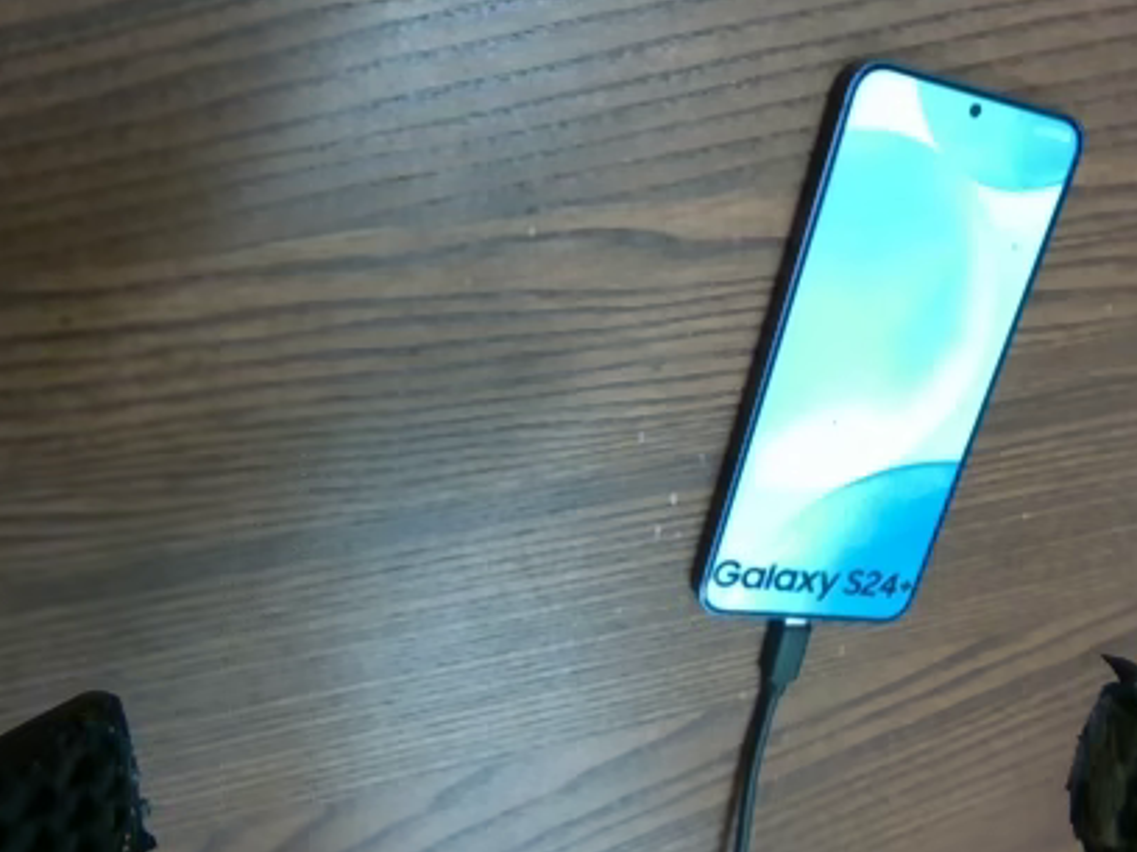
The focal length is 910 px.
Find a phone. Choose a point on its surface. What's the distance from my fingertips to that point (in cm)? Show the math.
Where the fingertips would meet: pixel (569, 743), depth ≈ 9.5 cm
Phone: pixel (946, 165), depth ≈ 23.6 cm
Ahead = object depth - fingertip depth = 23.6 - 9.5 = 14.1 cm
Right of the fingertips ≈ 9.7 cm
Down from the fingertips ≈ -10.1 cm
Total distance = √(ahead² + right² + down²) = √(14.1² + 9.7² + (-10.1)²) = 19.9 cm
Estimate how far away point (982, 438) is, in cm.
28.5
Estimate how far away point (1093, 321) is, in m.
0.28
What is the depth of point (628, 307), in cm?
23.6
